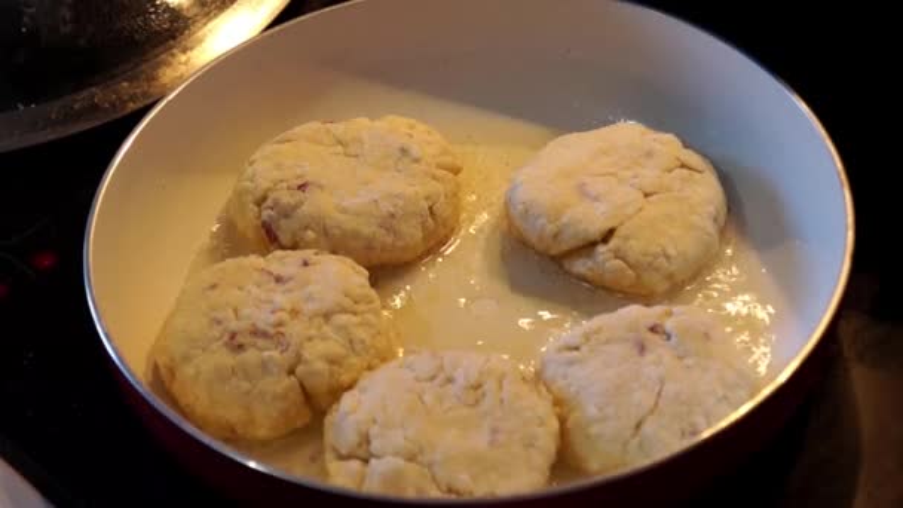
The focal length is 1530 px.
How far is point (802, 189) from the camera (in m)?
0.542
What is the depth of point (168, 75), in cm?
62.0
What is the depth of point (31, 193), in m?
0.600
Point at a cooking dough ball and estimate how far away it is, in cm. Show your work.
Position in the image: (444, 430)
Opposite edges: (326, 435), (557, 424)
Apparent size = √((557 - 326)² + (435 - 424)²) = 231 px
Physical size ≈ 7.2 cm
Depth = focal length · physical size / apparent size = 1530 · 7.2 / 231 = 47.7 cm
